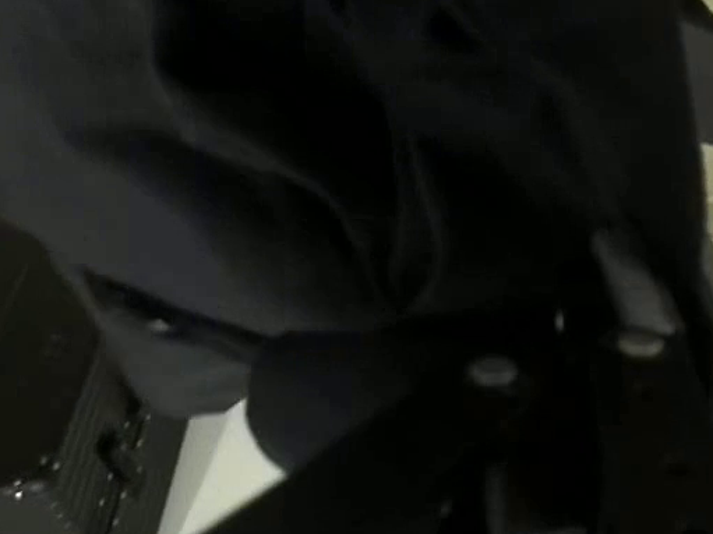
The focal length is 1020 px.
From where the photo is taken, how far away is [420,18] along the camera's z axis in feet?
0.485

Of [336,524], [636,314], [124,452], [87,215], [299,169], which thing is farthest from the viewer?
[124,452]

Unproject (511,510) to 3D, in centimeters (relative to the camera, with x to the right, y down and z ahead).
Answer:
(1.8, 2.9, 12.2)

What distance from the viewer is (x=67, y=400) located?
135.1 centimetres

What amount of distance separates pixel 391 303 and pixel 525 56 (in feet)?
0.142

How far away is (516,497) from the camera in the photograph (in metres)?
0.121

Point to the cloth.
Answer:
(353, 48)

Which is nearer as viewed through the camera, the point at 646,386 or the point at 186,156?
the point at 646,386

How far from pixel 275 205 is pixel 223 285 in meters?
0.016

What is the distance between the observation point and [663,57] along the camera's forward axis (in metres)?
0.147

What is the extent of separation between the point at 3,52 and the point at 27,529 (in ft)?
4.085

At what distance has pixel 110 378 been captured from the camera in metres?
1.417

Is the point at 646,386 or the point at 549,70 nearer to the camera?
the point at 646,386

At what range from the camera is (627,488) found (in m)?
0.095

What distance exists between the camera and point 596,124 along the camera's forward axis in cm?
14.6

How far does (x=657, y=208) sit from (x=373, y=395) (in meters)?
0.050

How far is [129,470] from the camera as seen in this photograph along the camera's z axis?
1.423 meters

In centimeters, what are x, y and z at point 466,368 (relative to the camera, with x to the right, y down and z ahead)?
(1.3, 1.2, 12.1)
